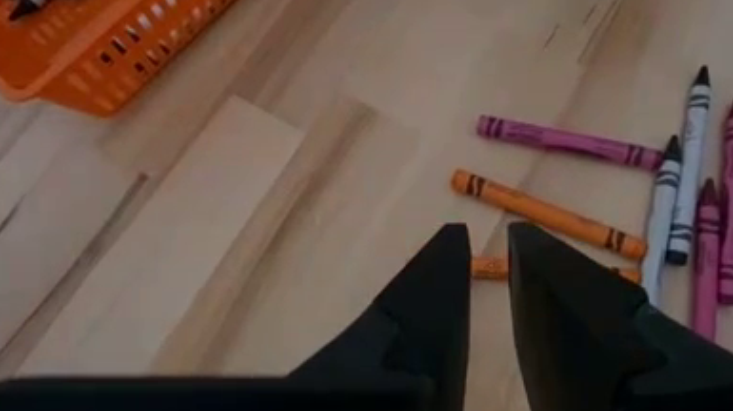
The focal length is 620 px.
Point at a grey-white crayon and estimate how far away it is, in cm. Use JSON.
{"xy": [699, 92], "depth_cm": 27.3}
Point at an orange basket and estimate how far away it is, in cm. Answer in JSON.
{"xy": [79, 56], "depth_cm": 22.7}
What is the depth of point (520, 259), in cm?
9.2
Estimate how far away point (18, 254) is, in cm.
25.7
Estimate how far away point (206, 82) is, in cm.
28.4
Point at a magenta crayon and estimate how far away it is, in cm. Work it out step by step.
Pixel: (501, 130)
Endpoints: (479, 124), (658, 160)
Span in pixels = √((658 − 479)² + (160 − 124)²) = 183 px
Physical span ≈ 7.7 cm
Depth = focal length × physical span ÷ span in pixels = 620 × 7.7 ÷ 183 = 26.1 cm
